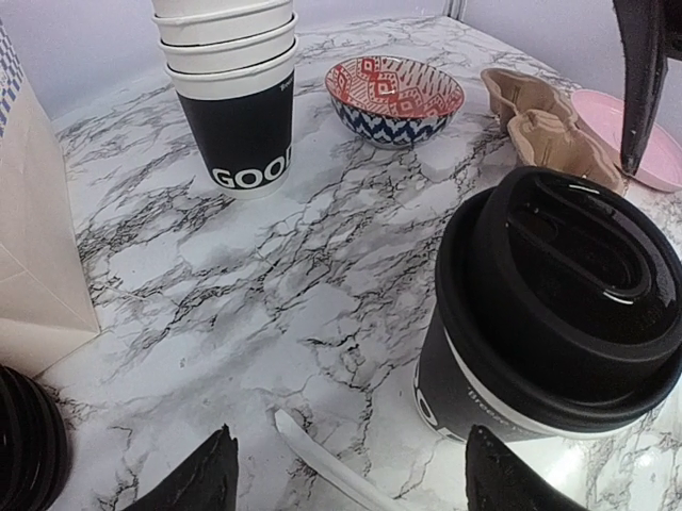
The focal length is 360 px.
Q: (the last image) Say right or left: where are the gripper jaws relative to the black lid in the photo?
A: left
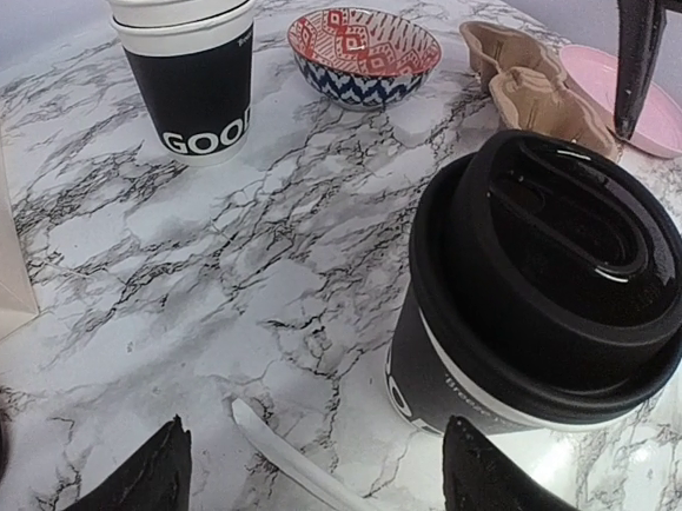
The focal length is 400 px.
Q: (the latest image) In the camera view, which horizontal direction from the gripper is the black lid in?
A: right
